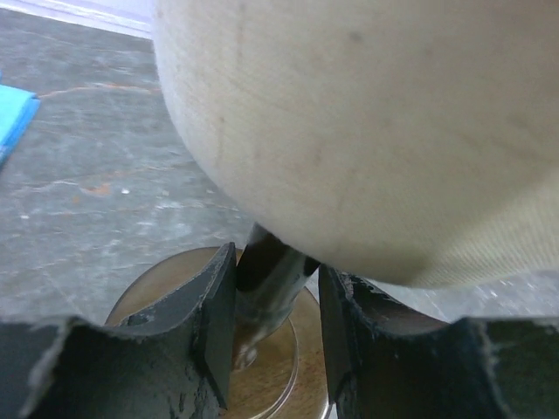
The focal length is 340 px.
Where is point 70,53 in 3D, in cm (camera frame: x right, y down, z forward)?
(-24.2, -17.5, 38.0)

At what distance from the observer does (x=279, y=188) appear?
0.079 metres

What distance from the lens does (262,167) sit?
0.078 m

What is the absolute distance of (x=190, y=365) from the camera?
63mm

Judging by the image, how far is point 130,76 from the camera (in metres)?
0.390

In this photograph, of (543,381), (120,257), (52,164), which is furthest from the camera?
(52,164)

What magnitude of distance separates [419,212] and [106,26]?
0.503 meters

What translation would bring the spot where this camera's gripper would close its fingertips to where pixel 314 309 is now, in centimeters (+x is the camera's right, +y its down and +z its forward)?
(2.2, 4.7, 7.6)

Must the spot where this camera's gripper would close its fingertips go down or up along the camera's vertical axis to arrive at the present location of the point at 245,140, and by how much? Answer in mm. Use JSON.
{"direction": "up", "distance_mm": 35}

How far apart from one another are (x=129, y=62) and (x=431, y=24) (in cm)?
43.1

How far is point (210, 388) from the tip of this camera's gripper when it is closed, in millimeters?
74

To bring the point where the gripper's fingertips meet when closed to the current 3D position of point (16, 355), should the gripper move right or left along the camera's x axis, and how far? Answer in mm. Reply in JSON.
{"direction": "left", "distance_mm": 23}

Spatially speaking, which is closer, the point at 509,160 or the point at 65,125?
the point at 509,160

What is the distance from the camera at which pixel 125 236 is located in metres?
0.267

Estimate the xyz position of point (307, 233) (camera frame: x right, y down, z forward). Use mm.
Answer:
(5, 6, 81)

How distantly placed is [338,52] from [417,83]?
0.016m

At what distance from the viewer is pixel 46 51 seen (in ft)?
1.216

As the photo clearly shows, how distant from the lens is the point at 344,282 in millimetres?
101

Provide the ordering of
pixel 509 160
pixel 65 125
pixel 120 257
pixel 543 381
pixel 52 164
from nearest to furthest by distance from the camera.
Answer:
pixel 543 381 → pixel 509 160 → pixel 120 257 → pixel 52 164 → pixel 65 125

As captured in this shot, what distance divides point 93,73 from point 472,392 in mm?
442

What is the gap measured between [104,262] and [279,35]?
0.236 metres

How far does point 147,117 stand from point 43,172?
0.382ft

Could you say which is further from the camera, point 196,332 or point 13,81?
point 13,81

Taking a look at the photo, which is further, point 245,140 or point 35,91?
point 35,91

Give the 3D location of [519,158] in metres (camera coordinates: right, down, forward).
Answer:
(0.043, -0.009, 0.062)

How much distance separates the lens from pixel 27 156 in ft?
0.927

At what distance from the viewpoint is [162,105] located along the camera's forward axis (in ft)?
1.233
